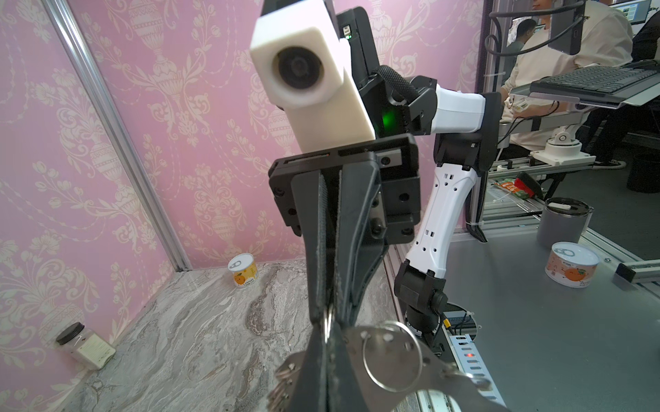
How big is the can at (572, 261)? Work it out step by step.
Physical size ≈ 9.3 cm
Edges: (565, 285), (579, 244)
Size in pixels = √((579 − 565)² + (285 − 244)²) = 43 px
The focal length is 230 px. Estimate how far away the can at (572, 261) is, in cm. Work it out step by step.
Distance = focal length × physical size / size in pixels = 230 × 9.3 / 43 = 49.7 cm
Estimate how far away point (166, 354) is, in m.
0.54
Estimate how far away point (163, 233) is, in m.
0.79
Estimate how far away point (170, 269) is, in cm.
82.1
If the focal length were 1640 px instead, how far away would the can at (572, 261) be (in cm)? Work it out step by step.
Distance = focal length × physical size / size in pixels = 1640 × 9.3 / 43 = 354.7 cm
